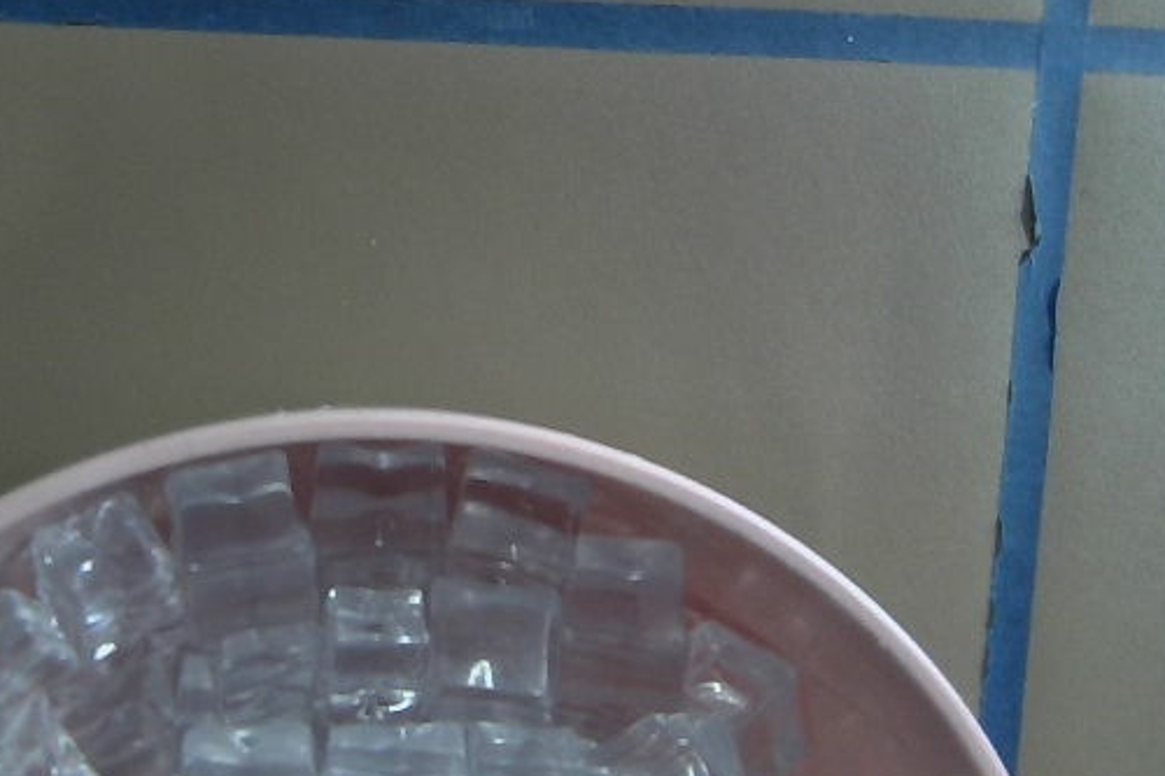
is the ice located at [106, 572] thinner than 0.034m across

Yes.

